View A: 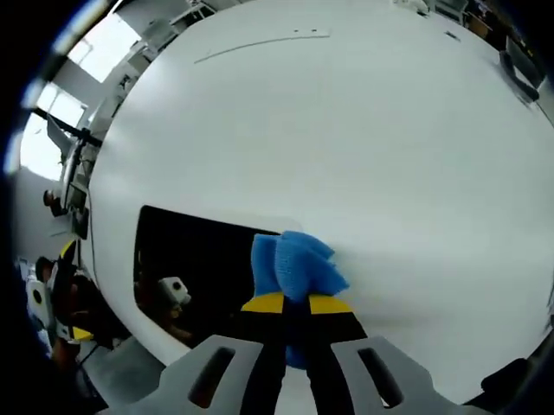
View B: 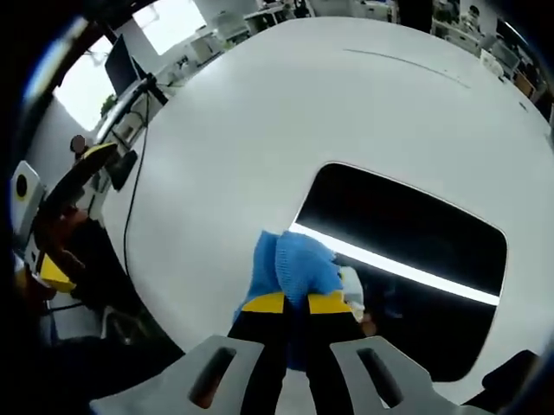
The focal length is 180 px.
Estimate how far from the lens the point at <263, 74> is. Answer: 10.8 inches
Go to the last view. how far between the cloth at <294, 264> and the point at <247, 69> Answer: 16.4 inches
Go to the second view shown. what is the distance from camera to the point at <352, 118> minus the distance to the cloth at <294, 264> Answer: 3.0 inches
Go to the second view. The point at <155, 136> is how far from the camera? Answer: 12.1 inches
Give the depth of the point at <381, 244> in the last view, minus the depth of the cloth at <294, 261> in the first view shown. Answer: 0.9 inches
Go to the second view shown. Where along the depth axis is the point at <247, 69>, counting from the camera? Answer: 12.2 inches
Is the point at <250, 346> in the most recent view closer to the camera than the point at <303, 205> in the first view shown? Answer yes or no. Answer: yes
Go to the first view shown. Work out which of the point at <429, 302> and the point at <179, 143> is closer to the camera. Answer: the point at <429, 302>
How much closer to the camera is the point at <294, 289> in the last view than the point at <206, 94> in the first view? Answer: 4.7 inches
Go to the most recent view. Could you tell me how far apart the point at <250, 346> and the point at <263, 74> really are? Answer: 15.1 inches
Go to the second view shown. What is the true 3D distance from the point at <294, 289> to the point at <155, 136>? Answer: 16.8 inches
